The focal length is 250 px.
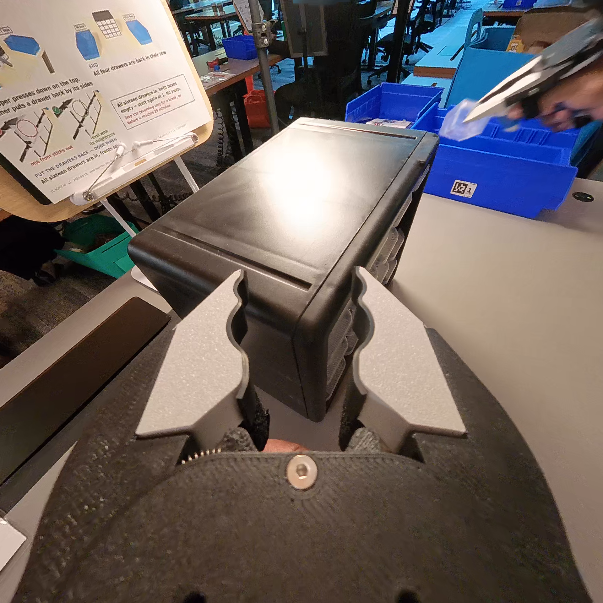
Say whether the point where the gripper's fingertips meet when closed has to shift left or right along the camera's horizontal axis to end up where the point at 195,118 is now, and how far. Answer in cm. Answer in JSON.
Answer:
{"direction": "left", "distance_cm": 17.9}

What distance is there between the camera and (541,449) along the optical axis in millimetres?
269

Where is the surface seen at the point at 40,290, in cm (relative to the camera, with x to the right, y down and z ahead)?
(-171.5, -6.9, 166.5)

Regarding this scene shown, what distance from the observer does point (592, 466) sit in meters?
0.257

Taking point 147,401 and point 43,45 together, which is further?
point 43,45

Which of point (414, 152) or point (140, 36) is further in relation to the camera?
point (140, 36)

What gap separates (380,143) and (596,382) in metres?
0.379

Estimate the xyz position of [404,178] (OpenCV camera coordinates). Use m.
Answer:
(0.085, -0.101, 0.207)

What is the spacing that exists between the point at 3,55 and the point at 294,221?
1.203 feet

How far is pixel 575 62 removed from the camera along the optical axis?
0.328 meters

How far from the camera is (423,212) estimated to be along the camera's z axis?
0.520 meters

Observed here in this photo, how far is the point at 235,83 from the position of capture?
1.794 meters

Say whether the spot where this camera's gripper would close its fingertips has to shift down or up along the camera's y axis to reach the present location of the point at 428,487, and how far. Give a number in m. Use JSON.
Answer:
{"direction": "down", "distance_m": 0.051}

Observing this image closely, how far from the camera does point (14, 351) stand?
4.581ft

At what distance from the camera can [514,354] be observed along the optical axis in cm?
33.2

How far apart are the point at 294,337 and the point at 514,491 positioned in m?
0.101

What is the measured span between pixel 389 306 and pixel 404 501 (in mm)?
70

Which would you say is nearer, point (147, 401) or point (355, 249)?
point (147, 401)

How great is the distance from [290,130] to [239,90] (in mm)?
2109

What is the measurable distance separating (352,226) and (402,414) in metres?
0.137

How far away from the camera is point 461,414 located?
0.064m

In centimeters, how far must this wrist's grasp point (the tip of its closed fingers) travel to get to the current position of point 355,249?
4.0

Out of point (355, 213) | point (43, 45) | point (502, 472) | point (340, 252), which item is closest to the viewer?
point (502, 472)

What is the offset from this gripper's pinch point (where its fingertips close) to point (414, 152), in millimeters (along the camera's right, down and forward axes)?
(102, -119, 77)

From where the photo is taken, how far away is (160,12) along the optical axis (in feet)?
1.144

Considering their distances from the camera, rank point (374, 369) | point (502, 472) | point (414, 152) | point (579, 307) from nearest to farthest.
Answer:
point (502, 472) → point (374, 369) → point (414, 152) → point (579, 307)

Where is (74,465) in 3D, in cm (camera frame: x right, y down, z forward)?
(-4.9, 3.6, 5.5)
